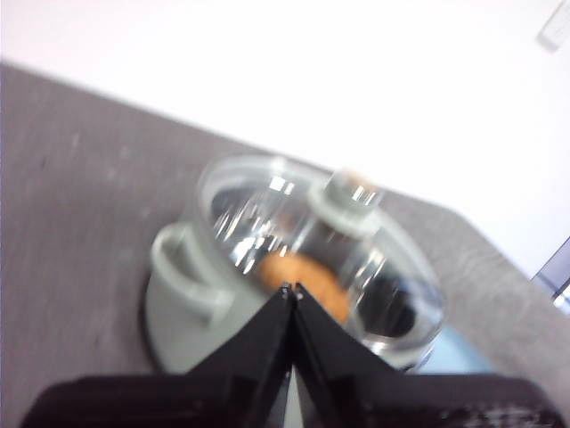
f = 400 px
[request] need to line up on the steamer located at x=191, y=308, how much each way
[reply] The move is 7.0 cm left and 8.9 cm down.
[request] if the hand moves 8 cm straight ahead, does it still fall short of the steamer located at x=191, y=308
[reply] yes
